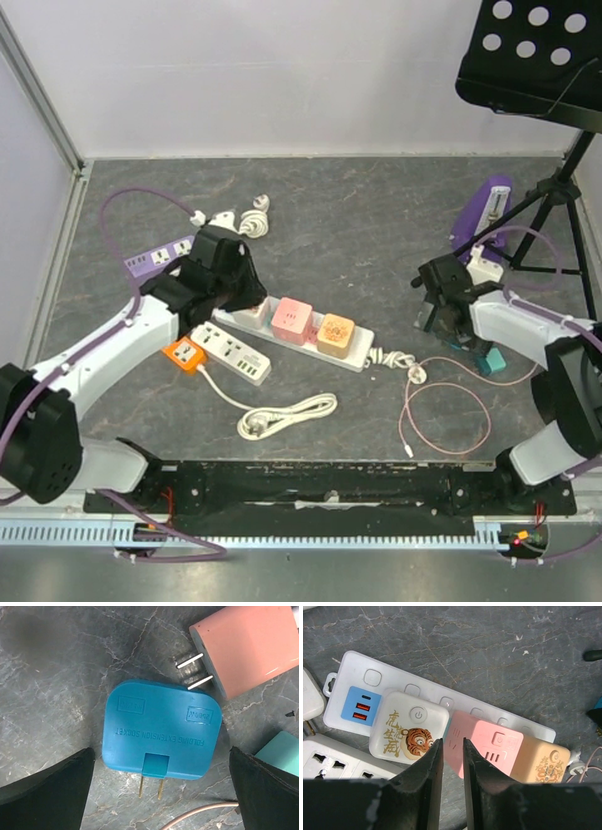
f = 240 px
### Depth-wise, how much farther is the blue plug located at (162, 725) than the spot at (276, 670) in inches?
It's 0.8 inches deeper.

### How much more distant than the spot at (293, 650) is the spot at (144, 757) in inches?
Around 1.2 inches deeper.

### Which one is closer to the lens, the spot at (218, 792) or the spot at (266, 811), in this image?
The spot at (266, 811) is nearer the lens.

### I'm wondering how far the spot at (242, 612) is from the blue plug located at (162, 725). I need it in inches.
2.6 inches

### Let me know whether the spot at (271, 668) is farther from the camera than 7 inches.
nope

